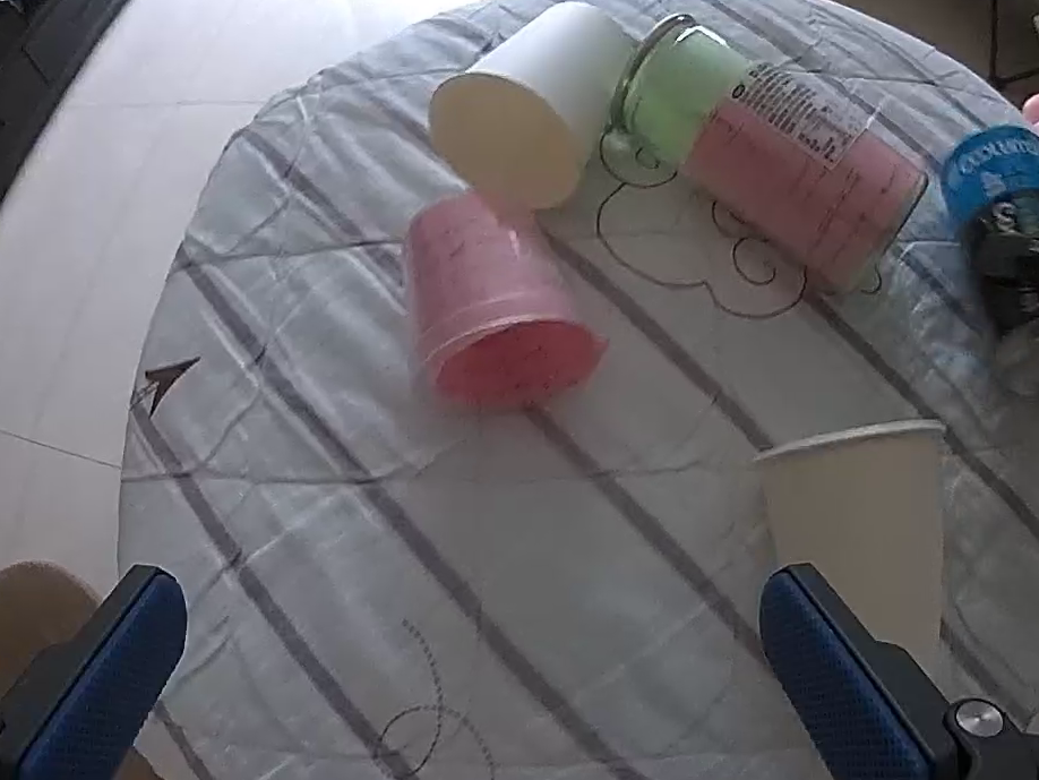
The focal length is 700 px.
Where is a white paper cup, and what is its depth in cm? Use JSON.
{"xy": [858, 521], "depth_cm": 19.1}
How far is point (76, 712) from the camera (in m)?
0.073
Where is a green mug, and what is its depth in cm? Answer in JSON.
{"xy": [671, 91], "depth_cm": 26.9}
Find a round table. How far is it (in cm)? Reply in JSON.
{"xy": [484, 759], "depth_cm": 22.5}
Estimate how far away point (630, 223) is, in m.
0.303
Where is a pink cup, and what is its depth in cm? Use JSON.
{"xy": [484, 317], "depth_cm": 22.6}
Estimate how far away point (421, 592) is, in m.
0.251
